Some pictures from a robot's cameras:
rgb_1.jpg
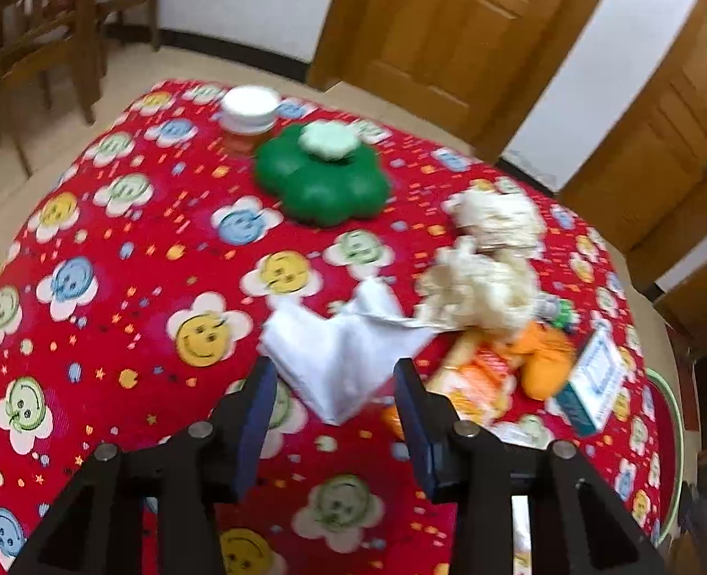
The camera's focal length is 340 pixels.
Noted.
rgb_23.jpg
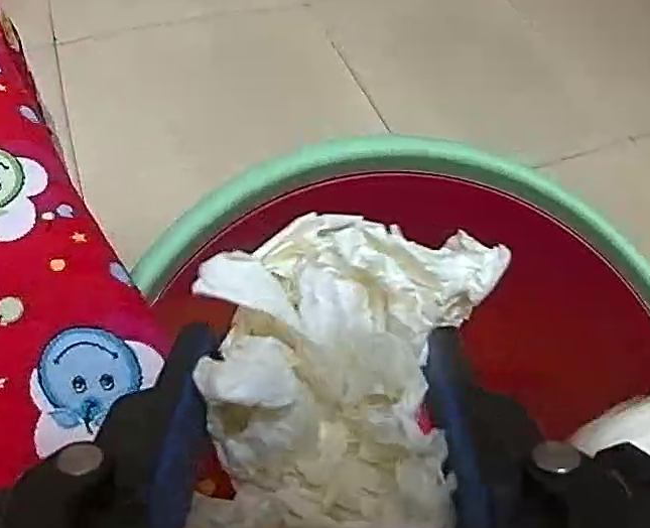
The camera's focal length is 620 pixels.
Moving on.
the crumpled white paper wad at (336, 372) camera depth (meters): 0.102
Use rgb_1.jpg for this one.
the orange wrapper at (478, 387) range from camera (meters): 0.155
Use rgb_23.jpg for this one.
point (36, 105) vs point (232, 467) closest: point (232, 467)
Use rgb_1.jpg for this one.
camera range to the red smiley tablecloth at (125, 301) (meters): 0.141
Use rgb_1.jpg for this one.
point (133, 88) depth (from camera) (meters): 1.075
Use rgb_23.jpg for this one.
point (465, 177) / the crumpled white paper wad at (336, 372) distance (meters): 0.167
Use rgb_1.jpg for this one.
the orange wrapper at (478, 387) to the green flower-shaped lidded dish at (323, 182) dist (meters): 0.147
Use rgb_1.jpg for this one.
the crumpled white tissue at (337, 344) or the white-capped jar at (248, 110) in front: crumpled white tissue
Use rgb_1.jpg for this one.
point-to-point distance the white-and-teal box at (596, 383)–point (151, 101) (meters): 0.430
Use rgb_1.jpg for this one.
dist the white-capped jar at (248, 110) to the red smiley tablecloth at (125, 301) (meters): 0.142
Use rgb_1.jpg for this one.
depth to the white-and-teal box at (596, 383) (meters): 0.187
